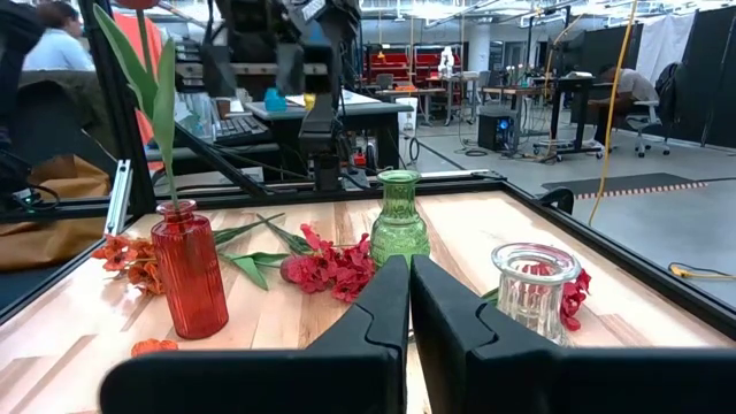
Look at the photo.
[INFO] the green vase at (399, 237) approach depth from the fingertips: 11 in
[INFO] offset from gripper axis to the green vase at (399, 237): right: 1 in and down: 5 in
